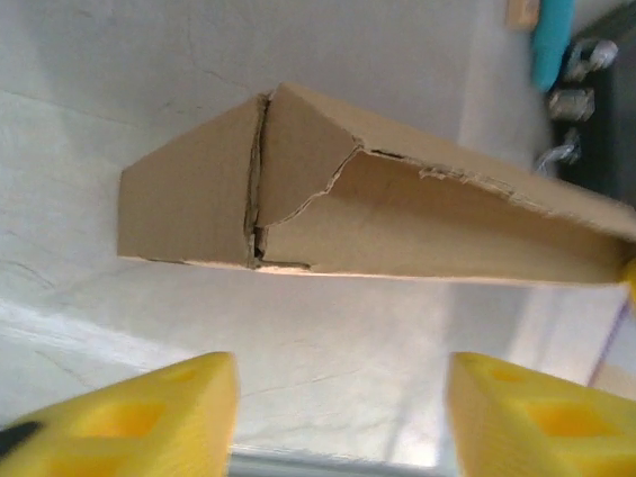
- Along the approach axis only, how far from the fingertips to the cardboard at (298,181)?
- About 1.4 in, forward only.
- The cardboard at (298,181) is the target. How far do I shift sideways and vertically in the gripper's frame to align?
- You'd move 0.4 in left and 1.2 in up.
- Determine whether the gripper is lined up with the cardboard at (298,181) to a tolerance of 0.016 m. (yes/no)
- No
